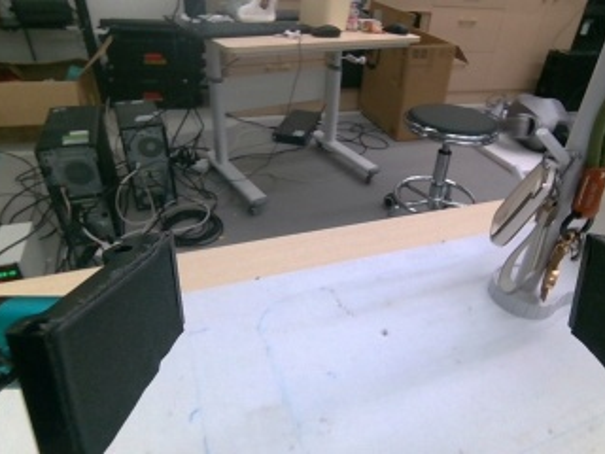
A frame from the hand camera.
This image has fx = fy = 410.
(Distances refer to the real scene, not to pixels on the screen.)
Question: how far away is point (405, 161) from point (462, 193)
Answer: ~0.44 m

Question: How long would a straight line from point (159, 192) to point (121, 386) be?
Answer: ~1.63 m

Question: Which would the camera see as farther away: point (549, 161) or point (159, 192)?
Answer: point (159, 192)

Question: When you look at this picture and think about how far things are from the camera, which would you say is nearer, point (140, 82) or point (316, 193)?
Answer: point (316, 193)

Question: Point (121, 386) — depth?
Answer: ~0.07 m

Question: What's the distance to point (405, 161) from the camera position?
Answer: ~2.09 m

